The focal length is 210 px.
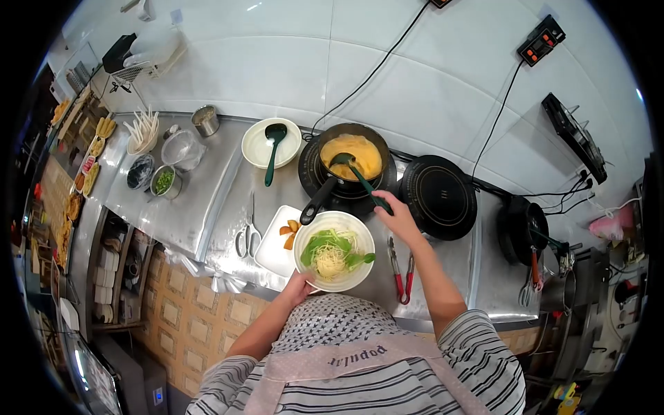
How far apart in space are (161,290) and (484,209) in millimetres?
2204

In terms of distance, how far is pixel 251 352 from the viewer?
1.145ft

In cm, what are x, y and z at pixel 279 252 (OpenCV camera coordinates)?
(-17.2, 14.1, 62.8)

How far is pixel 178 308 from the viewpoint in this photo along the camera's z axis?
3.824 ft

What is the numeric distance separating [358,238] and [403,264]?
0.564 ft

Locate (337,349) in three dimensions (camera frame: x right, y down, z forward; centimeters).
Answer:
(0.2, 19.6, 24.6)

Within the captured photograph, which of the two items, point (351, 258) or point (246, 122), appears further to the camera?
point (246, 122)

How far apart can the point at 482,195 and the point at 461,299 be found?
659 mm

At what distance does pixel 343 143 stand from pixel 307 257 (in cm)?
37.5

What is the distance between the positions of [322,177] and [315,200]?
180 mm

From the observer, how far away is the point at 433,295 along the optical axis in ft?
1.270

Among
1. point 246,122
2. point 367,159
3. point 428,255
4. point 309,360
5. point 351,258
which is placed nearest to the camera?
point 309,360

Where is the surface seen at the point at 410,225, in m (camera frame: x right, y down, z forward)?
(0.163, 0.040, 0.440)

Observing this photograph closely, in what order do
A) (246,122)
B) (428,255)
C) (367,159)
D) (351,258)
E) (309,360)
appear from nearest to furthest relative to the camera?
(309,360)
(428,255)
(351,258)
(367,159)
(246,122)

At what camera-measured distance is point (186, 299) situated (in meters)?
1.212

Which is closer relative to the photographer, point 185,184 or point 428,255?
point 428,255

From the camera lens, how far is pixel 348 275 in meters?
0.592

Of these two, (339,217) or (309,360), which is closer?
(309,360)

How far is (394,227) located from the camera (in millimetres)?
446

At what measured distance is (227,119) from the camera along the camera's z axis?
2.647 feet

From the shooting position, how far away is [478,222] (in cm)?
76.3

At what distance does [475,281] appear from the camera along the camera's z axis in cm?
67.3

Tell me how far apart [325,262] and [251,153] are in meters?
0.483
